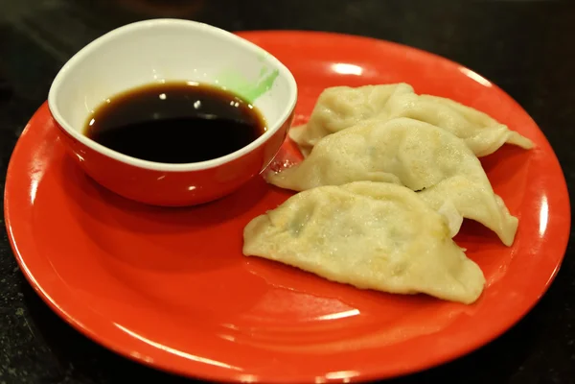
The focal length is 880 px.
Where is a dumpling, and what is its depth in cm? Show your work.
Position in the image: (404, 167)
Edges: (268, 173), (516, 219)
Size in the image = sqrt((516 - 268)^2 + (219 - 173)^2) = 252 px
Actual size ≈ 8.7 cm
Depth = focal length * actual size / size in the image = 880 * 8.7 / 252 = 30.4 cm
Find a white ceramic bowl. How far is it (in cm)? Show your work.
Position in the image: (165, 65)
Edges: (48, 104), (293, 106)
Size in the image = sqrt((293 - 48)^2 + (106 - 104)^2) = 245 px
Actual size ≈ 8.9 cm
Depth = focal length * actual size / size in the image = 880 * 8.9 / 245 = 32.0 cm
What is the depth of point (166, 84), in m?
0.34
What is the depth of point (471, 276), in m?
0.28
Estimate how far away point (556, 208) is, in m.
0.30
